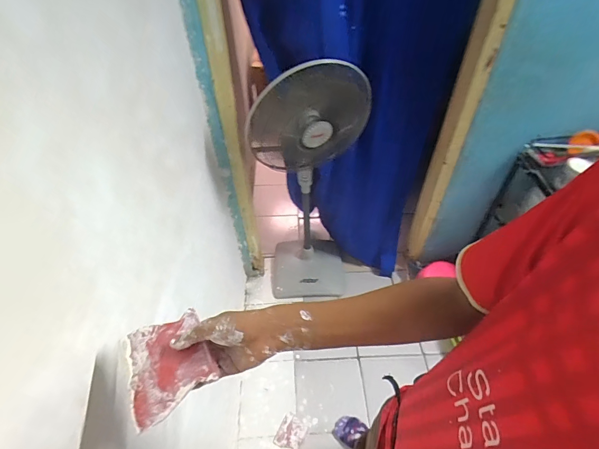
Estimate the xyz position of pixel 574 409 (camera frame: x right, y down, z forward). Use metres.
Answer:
(0.162, 0.109, 0.207)

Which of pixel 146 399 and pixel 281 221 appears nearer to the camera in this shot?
pixel 146 399

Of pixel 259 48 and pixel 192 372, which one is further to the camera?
pixel 259 48

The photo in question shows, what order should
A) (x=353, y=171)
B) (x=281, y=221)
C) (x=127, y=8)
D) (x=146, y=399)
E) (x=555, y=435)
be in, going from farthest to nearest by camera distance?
(x=281, y=221)
(x=353, y=171)
(x=127, y=8)
(x=146, y=399)
(x=555, y=435)

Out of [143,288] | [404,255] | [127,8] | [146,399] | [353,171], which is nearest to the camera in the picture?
[146,399]

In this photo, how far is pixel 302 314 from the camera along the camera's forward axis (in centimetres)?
42.8

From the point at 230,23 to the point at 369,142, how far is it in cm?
140.0

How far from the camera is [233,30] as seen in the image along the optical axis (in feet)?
7.493

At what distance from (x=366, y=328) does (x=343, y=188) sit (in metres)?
1.286

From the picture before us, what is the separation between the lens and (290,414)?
1.436 m

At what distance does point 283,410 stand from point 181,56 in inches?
55.43

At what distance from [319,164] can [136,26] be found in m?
0.803

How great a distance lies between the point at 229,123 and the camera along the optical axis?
1274 millimetres

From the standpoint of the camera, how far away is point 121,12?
1146 millimetres

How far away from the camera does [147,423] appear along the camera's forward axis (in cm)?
39.2

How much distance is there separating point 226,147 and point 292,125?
11.37 inches

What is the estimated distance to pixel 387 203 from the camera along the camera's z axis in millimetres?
1752

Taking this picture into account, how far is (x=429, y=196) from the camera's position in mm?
1723

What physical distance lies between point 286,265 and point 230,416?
74.0 cm

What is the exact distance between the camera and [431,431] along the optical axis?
38.8 centimetres

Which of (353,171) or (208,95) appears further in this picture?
(353,171)

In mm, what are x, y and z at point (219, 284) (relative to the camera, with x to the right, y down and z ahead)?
(-403, 305, 1771)

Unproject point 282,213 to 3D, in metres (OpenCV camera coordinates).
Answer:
(-0.122, -0.083, 2.584)
